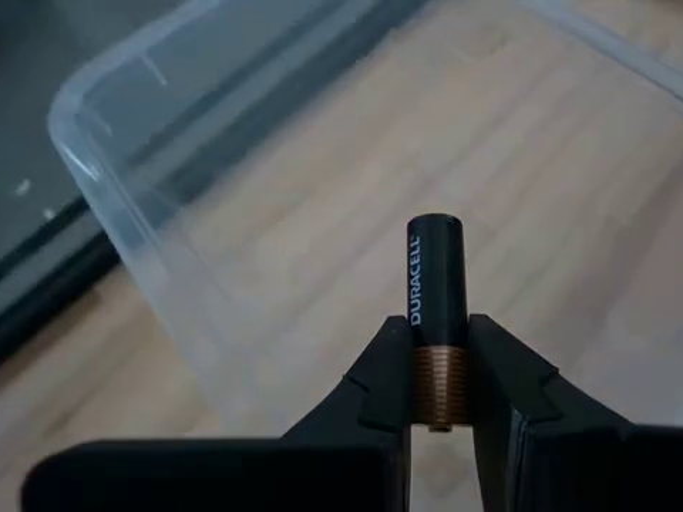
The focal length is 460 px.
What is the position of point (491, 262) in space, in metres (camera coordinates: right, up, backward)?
(0.097, -0.004, -0.289)

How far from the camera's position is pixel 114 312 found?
32.7 cm

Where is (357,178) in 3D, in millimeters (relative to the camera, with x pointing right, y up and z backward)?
(13, 57, -337)

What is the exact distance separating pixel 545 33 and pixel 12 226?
5.593 ft

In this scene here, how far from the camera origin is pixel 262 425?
27.4cm

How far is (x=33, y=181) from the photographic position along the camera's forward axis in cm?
162.7

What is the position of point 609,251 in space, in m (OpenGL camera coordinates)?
(0.170, 0.003, -0.277)

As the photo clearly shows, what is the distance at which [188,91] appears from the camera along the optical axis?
0.243m

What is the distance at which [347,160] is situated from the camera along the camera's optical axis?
0.346 meters

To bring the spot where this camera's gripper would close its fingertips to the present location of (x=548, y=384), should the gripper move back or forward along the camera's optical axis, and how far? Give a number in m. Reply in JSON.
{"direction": "back", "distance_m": 0.040}

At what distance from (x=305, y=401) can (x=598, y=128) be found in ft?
0.907

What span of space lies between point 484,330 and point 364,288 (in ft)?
0.684

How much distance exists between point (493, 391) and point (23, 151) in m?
2.015

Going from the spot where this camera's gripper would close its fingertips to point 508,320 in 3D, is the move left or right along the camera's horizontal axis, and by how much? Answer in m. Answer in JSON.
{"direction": "right", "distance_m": 0.082}

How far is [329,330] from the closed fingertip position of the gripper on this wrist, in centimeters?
18.7

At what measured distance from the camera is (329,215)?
0.329 m

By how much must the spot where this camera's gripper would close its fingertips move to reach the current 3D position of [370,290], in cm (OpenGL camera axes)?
(0.0, -0.2, -18.9)

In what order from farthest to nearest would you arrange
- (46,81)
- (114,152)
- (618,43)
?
(46,81) > (618,43) > (114,152)

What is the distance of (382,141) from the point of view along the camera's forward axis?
34.7cm

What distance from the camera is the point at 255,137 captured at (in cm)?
37.0

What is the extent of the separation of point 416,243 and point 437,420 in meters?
0.041

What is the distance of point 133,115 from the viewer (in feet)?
0.743

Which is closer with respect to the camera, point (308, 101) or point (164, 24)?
point (164, 24)

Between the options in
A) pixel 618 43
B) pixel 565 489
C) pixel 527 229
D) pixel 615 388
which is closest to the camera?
pixel 565 489

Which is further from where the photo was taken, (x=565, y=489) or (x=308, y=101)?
(x=308, y=101)

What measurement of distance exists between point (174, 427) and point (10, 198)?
5.509 feet

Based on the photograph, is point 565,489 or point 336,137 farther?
point 336,137
